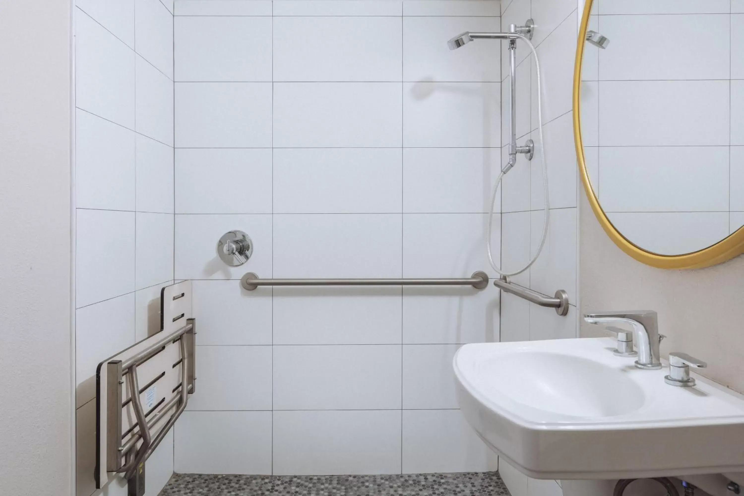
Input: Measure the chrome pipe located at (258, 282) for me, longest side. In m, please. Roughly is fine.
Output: about 1.09 m
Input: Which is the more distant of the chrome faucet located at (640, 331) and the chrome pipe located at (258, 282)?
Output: the chrome pipe
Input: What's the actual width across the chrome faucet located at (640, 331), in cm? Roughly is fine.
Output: about 14 cm
